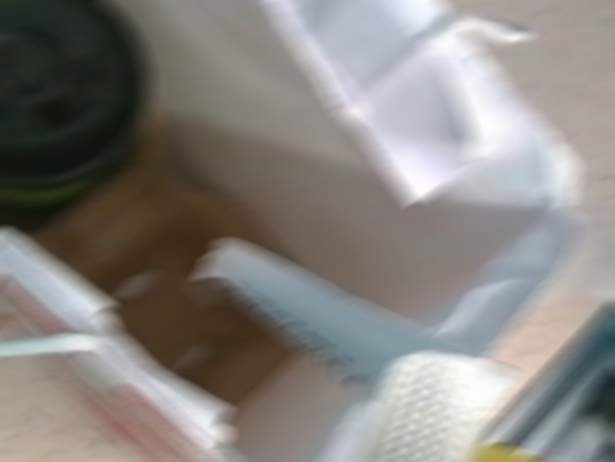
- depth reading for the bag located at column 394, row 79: 25.0 cm
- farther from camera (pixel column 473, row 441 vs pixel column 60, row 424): Pixel column 60, row 424
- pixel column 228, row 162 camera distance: 41.2 cm
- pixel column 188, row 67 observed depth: 36.5 cm
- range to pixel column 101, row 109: 33.3 cm
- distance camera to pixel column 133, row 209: 43.5 cm
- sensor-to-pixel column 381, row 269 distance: 35.0 cm
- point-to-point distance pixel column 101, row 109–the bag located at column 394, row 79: 13.4 cm
